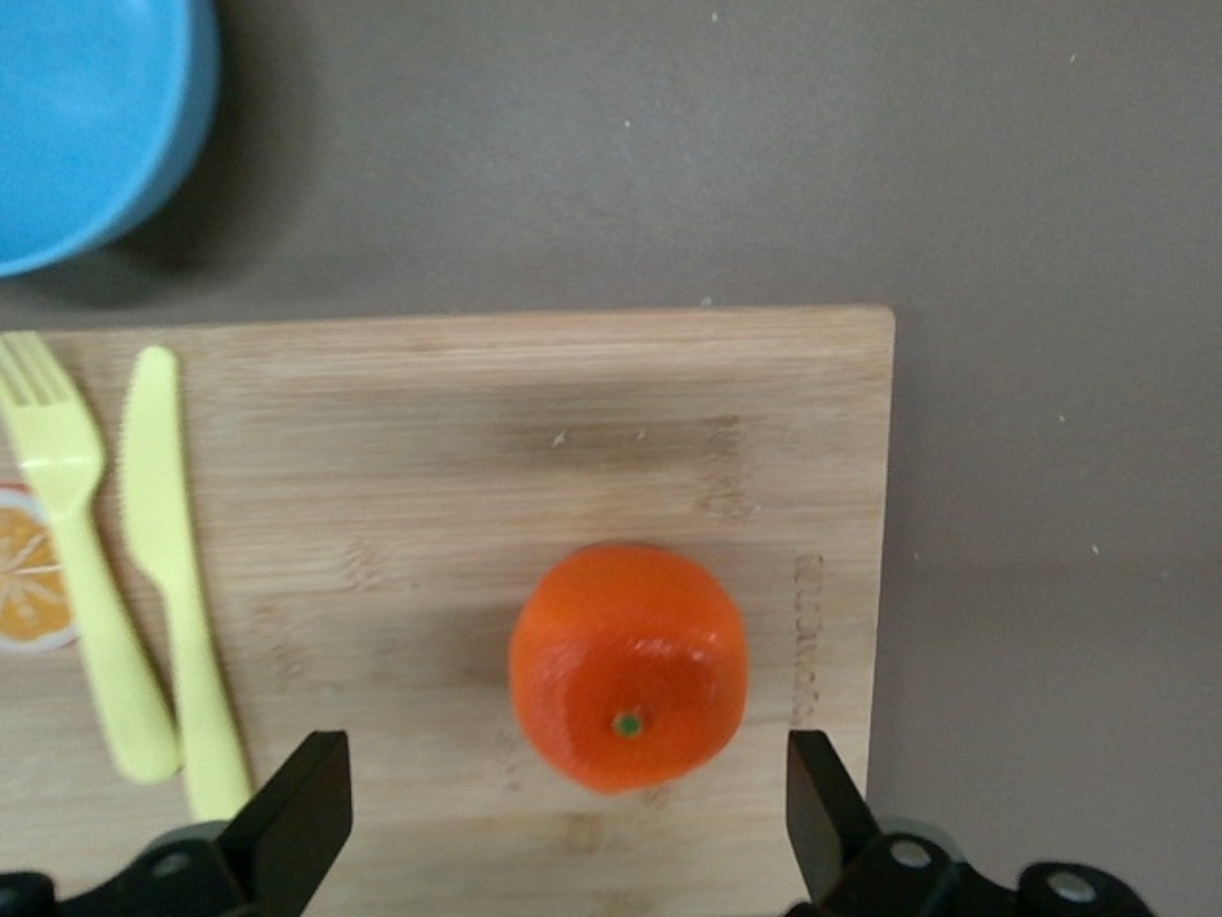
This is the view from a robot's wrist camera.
Of two statements, 'the wooden cutting board at (x=396, y=472) is left of the centre' and 'the wooden cutting board at (x=396, y=472) is right of the centre', which is false, the second or the first? Answer in JSON.
Answer: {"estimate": "the second"}
If the photo were rotated a quarter turn clockwise, would the wooden cutting board at (x=396, y=472) end up nearer the top or bottom? Answer in JSON.
Answer: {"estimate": "top"}
